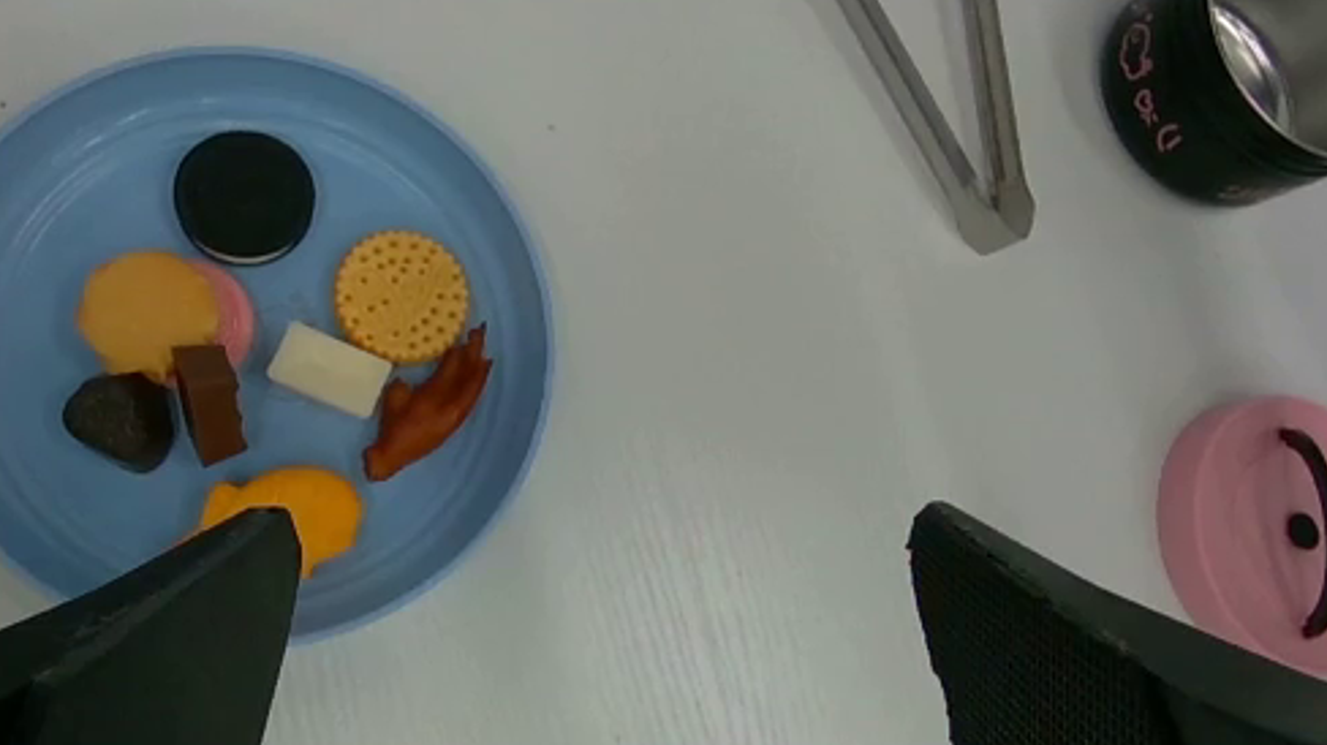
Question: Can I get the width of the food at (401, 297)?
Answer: 0.046 m

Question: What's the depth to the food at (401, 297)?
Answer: 0.370 m

